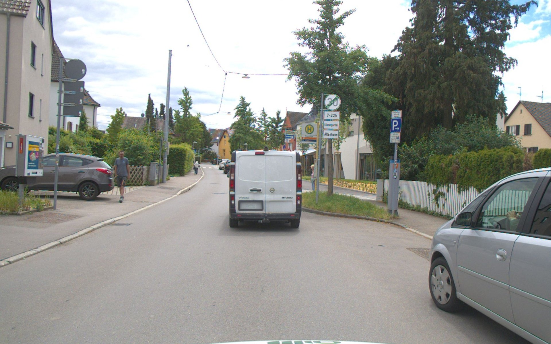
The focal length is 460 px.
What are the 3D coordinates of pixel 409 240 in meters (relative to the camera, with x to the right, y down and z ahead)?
(2.89, 1.53, 10.37)

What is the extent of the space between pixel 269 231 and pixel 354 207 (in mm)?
5291

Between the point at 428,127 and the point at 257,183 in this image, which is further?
the point at 428,127

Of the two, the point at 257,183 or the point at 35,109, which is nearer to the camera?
the point at 257,183

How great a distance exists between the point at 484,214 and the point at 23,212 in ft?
37.3

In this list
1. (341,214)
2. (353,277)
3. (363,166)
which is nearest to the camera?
(353,277)

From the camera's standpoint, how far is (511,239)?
3.97m

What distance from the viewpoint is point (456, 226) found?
5.07m

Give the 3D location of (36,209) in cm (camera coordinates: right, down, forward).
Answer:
(-659, 103, 1256)

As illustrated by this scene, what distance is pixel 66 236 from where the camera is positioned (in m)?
9.81

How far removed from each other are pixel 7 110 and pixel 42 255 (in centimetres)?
1919

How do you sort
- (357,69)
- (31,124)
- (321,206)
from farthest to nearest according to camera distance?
1. (31,124)
2. (357,69)
3. (321,206)

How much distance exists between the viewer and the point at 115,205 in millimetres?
17035

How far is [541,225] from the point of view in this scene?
364 centimetres

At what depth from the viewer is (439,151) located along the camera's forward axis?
18.7m

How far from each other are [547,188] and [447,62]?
55.0 feet

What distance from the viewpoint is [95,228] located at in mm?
11042

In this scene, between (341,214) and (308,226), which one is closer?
(308,226)

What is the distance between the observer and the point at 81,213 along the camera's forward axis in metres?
13.5

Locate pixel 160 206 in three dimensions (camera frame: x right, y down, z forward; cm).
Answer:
(-457, 136, 1776)

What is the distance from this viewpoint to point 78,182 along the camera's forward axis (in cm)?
1768

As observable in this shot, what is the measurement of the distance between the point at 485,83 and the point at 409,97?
11.2ft

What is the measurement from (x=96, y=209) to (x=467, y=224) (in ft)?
42.3
